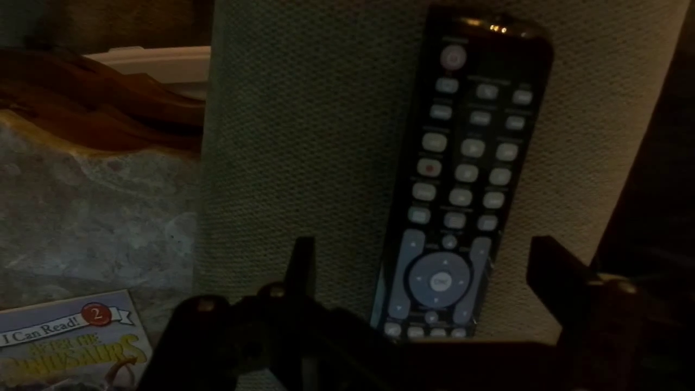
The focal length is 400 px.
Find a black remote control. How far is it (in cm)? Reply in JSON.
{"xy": [486, 53], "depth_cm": 13.8}
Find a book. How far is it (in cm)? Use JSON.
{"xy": [76, 346], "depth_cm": 37.7}
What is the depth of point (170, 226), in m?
0.340
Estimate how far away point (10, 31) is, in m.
0.801
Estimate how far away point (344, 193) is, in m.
0.184
